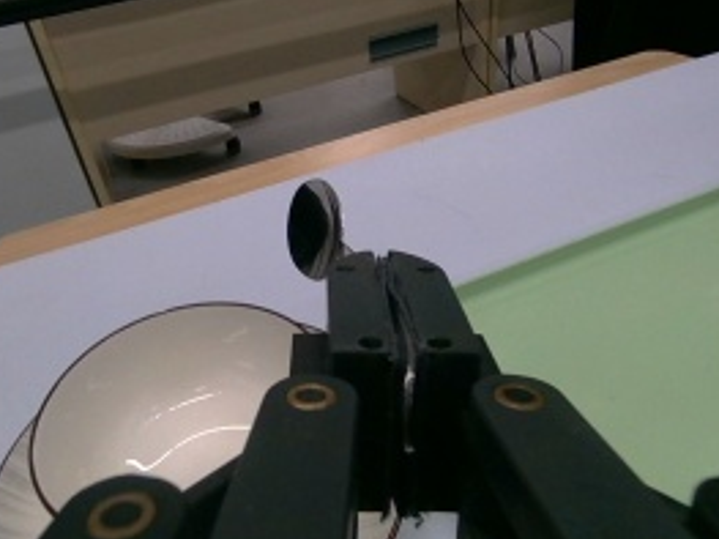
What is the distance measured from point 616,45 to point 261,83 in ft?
2.870

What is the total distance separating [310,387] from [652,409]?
0.867 ft

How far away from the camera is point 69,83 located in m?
1.324

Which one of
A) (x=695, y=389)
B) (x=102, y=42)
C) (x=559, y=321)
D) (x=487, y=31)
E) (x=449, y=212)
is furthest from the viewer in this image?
(x=487, y=31)

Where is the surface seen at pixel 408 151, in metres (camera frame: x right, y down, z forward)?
(0.044, -0.106, 0.541)

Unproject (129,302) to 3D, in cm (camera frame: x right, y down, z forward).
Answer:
(-15.7, 2.3, 39.6)

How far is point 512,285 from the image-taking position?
373 millimetres

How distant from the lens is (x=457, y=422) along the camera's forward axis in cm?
8.3

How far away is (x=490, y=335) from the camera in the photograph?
13.35 inches

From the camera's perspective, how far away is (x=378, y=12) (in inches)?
61.95

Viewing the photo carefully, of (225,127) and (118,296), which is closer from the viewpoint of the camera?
(118,296)

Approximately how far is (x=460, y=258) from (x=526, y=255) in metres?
0.043

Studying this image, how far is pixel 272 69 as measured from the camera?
1.545 metres

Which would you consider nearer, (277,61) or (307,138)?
(277,61)

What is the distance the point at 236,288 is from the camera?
15.73 inches

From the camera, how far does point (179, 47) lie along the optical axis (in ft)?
4.618

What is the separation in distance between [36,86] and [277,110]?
1.105 meters

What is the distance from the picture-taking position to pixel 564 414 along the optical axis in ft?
0.231

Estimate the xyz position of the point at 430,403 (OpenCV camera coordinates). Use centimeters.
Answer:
(1.0, 1.8, 8.2)

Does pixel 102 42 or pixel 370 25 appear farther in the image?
pixel 370 25

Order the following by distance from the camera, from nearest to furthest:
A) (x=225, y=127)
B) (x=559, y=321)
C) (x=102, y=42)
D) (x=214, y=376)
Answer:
(x=214, y=376) → (x=559, y=321) → (x=102, y=42) → (x=225, y=127)

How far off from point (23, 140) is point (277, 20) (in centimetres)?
67.5

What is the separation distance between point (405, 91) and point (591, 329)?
1.996 meters
